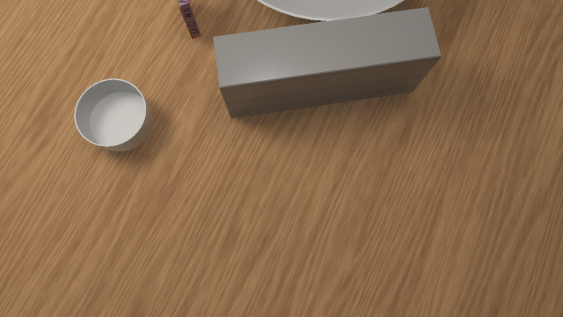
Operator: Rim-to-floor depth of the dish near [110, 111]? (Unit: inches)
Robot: 1
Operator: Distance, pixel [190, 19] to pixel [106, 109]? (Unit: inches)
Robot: 4
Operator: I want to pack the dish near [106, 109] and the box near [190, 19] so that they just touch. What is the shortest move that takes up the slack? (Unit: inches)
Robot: 3
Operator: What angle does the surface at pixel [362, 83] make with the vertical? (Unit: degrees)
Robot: 0
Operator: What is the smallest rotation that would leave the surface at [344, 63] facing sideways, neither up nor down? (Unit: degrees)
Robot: 89
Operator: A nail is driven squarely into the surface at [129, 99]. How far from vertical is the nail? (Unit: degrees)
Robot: 0
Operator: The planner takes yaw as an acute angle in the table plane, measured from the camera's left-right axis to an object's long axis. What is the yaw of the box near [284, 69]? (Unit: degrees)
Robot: 9
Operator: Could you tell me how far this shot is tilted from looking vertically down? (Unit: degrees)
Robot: 13
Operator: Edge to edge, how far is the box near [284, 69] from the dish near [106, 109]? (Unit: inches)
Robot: 3
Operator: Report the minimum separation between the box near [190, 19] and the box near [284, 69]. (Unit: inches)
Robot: 2
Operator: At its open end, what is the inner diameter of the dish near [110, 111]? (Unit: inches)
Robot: 2
